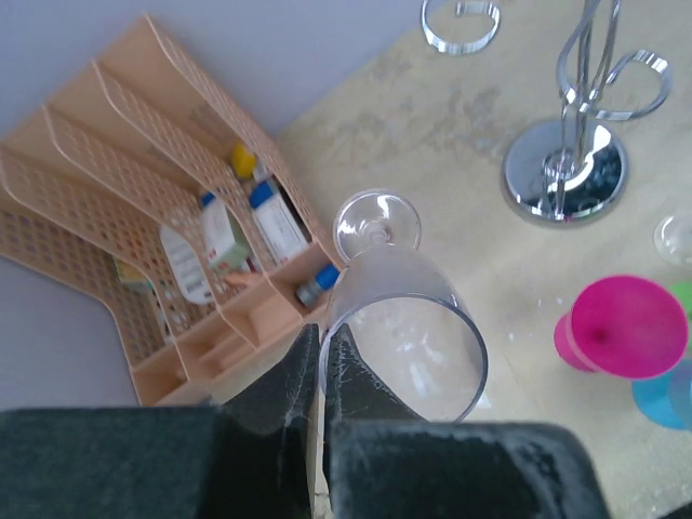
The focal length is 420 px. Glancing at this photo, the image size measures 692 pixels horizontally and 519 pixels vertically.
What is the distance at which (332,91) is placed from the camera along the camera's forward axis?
690 mm

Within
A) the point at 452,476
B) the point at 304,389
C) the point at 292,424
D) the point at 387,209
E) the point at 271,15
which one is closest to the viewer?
the point at 452,476

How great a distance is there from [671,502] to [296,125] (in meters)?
0.687

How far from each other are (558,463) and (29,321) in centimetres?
62.0

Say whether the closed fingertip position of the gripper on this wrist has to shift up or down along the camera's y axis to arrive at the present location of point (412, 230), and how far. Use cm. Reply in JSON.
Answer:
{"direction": "up", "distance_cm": 5.0}

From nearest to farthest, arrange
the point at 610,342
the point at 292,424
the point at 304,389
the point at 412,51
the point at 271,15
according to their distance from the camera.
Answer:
the point at 292,424 → the point at 304,389 → the point at 610,342 → the point at 271,15 → the point at 412,51

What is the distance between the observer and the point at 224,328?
22.83 inches

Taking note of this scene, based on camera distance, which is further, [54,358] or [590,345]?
[54,358]

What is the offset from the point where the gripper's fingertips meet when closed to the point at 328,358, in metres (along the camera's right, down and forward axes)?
(0.002, 0.000, -0.037)

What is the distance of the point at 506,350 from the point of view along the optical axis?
0.511 m

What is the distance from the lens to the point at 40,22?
431 millimetres

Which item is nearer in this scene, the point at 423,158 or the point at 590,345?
the point at 590,345

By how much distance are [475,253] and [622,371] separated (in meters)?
0.241

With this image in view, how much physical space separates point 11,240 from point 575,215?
708 millimetres

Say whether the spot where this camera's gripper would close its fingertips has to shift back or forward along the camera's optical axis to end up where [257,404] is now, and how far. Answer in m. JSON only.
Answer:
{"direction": "back", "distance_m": 0.069}

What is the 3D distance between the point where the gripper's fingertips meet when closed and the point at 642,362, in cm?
33.0

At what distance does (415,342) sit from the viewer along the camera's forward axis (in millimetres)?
166

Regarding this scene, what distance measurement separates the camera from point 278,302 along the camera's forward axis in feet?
1.972

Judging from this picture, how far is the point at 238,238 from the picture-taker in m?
0.601

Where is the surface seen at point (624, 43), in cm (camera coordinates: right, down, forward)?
(36.1, -29.0, 54.9)

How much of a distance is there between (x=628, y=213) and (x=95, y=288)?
0.723 metres

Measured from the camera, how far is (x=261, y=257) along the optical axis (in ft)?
1.860

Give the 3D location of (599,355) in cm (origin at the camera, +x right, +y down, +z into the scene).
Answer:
(24.2, 9.0, 40.6)

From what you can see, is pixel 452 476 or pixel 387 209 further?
pixel 387 209

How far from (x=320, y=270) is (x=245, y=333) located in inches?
5.23

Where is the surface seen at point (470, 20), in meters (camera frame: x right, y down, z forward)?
(0.182, -0.370, 0.634)

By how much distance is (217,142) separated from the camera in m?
0.656
